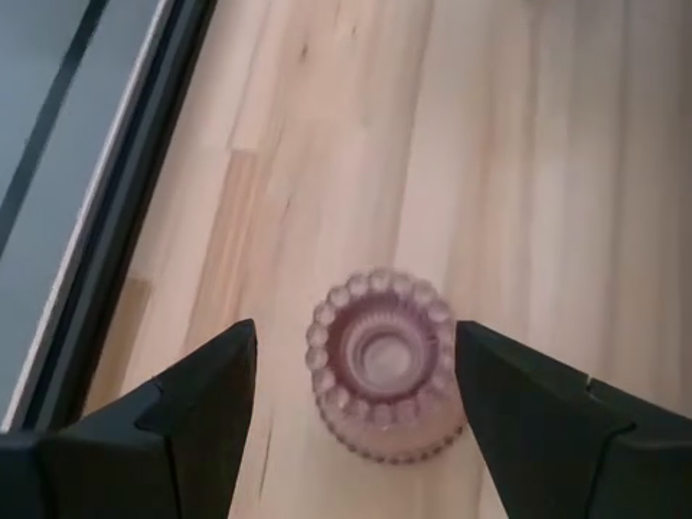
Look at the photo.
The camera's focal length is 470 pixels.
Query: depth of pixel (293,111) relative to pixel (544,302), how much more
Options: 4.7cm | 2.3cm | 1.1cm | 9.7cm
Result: 4.7cm
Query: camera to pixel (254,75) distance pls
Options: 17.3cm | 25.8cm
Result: 25.8cm
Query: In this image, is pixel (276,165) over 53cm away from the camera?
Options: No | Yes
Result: No
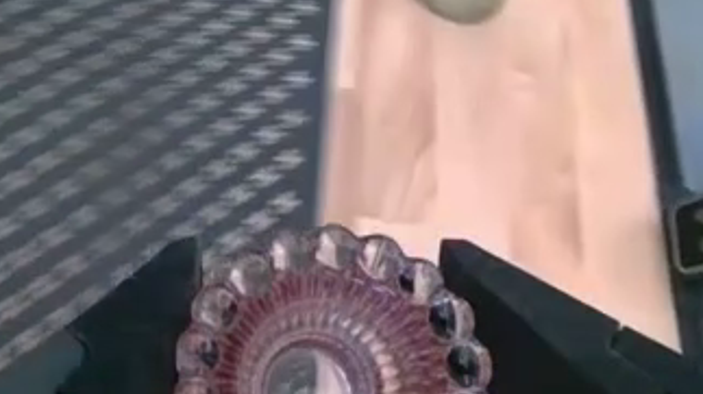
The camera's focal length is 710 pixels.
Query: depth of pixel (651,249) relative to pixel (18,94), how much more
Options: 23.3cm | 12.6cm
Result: 23.3cm
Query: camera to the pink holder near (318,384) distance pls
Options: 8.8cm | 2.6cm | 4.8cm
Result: 8.8cm
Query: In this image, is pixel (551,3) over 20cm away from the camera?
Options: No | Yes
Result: Yes
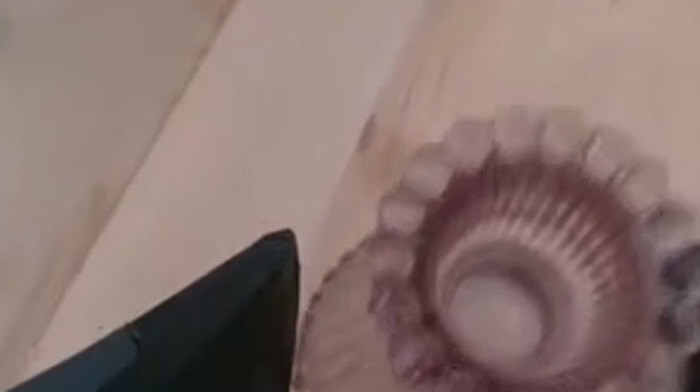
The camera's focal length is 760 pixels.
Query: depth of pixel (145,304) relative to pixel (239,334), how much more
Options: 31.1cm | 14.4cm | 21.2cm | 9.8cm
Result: 9.8cm
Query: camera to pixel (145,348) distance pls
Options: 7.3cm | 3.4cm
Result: 7.3cm
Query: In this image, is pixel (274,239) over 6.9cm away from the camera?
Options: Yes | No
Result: Yes
